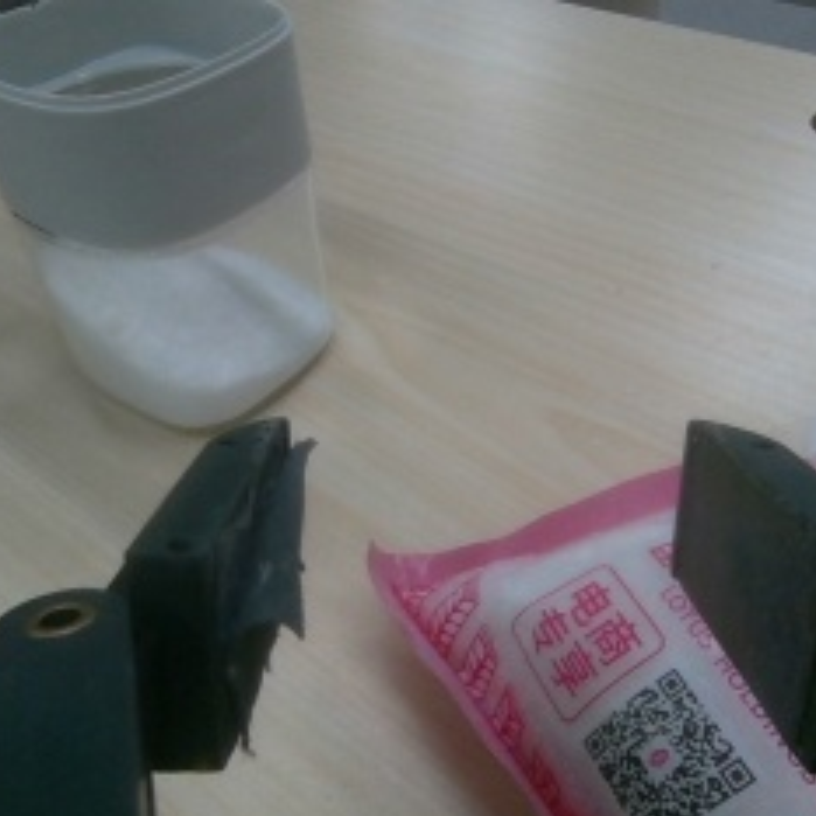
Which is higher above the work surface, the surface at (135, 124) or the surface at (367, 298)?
the surface at (135, 124)
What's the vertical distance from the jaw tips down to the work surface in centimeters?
8.4 centimetres
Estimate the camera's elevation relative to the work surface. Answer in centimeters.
17.0 centimetres
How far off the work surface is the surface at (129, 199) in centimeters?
8.2 centimetres
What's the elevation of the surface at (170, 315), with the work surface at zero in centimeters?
4.3 centimetres
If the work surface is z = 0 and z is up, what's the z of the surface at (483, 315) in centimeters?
0.0 centimetres
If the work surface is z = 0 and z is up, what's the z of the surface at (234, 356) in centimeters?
2.3 centimetres
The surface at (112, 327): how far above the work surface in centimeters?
3.8 centimetres
